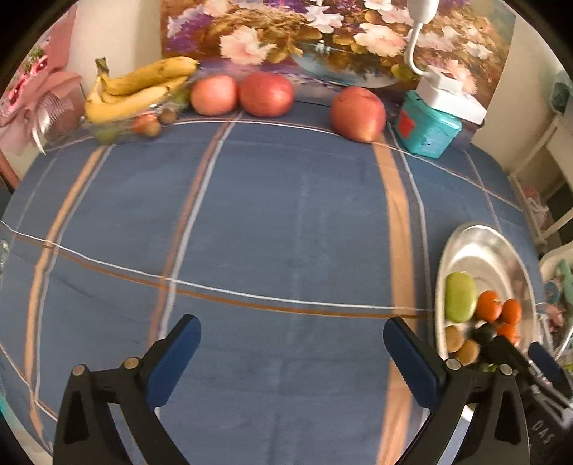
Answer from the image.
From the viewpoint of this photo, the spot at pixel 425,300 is 18.0 centimetres away.
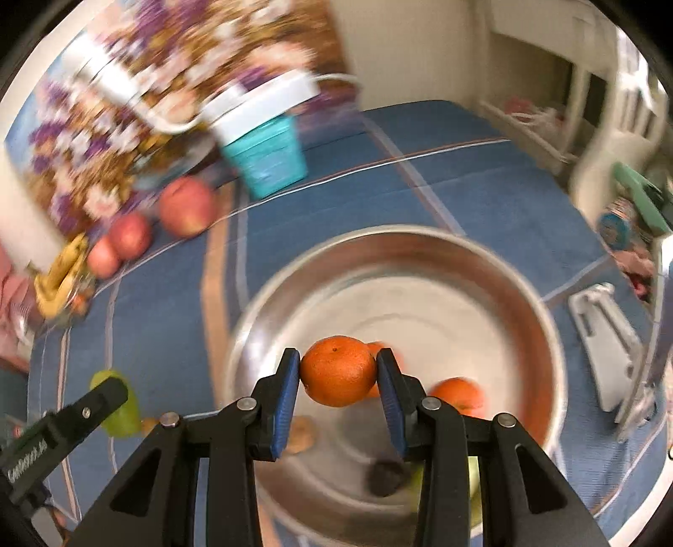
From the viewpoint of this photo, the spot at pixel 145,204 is 31.7 centimetres away.
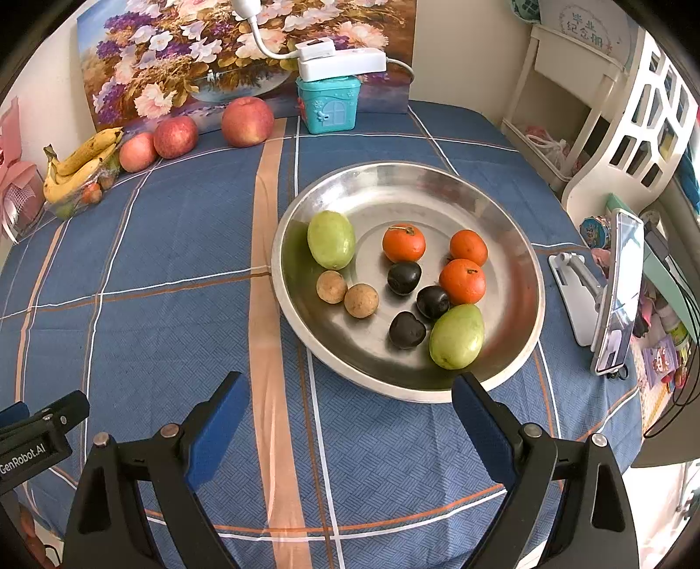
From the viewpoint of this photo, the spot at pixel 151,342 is 18.9 centimetres away.
